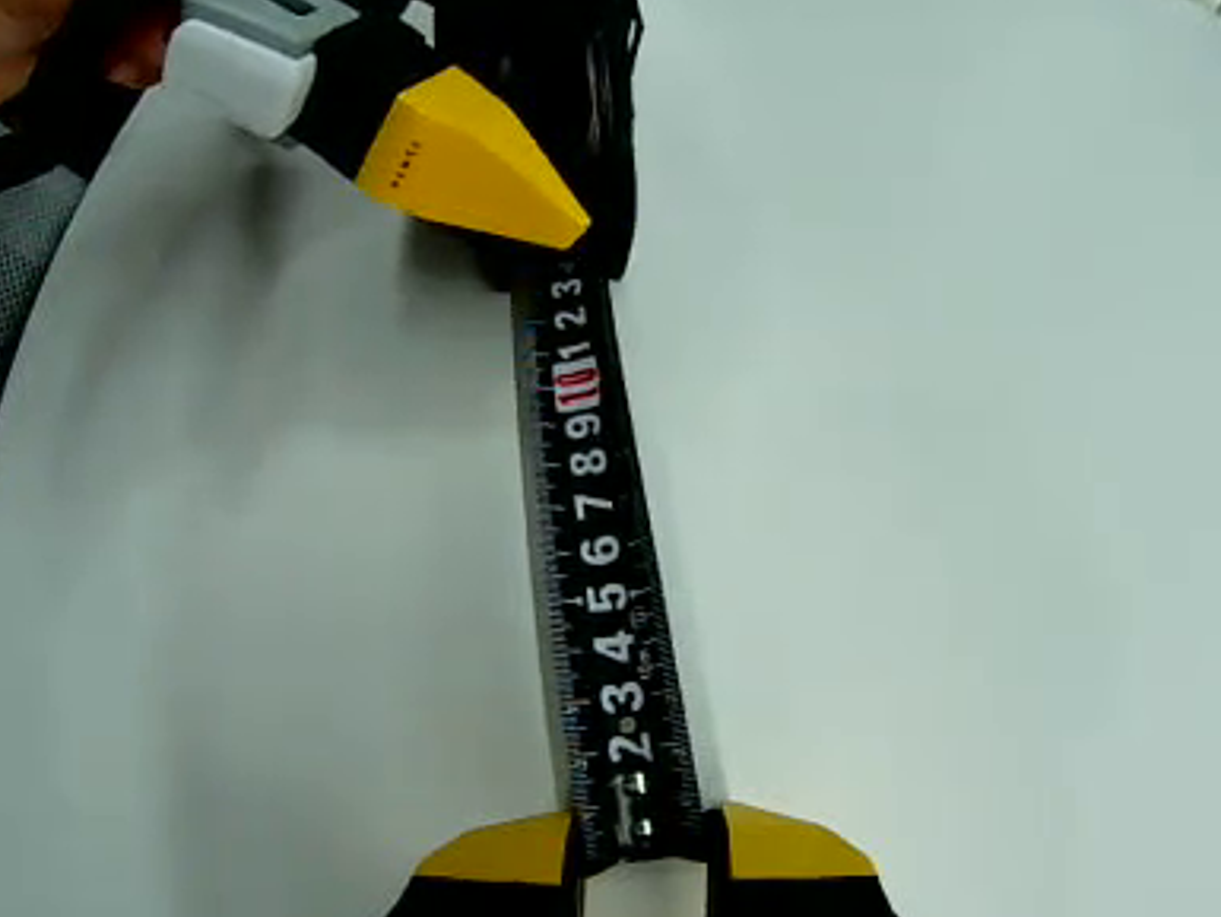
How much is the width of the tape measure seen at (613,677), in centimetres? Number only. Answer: 2.2
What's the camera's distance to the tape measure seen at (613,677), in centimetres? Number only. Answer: 11.5
